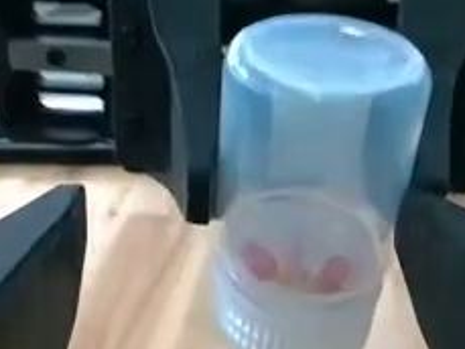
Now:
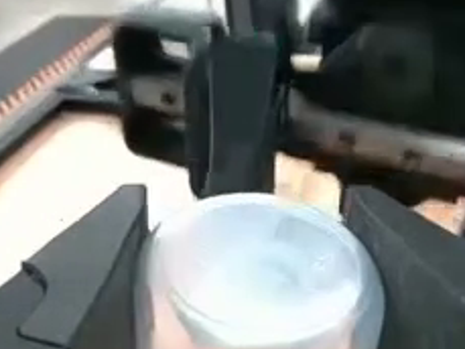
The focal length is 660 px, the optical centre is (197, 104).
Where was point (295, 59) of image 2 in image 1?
moved
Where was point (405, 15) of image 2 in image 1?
moved
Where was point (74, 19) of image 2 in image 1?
out of view
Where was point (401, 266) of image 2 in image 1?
on the gripper
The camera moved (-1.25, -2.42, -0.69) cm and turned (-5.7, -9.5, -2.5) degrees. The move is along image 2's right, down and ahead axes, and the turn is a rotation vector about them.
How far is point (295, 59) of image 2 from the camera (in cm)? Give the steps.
In image 1: it moved, so can't triangulate
Depth ≈ 19.7 cm
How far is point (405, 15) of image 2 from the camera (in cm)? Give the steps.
In image 1: it moved, so can't triangulate
Depth ≈ 19.8 cm
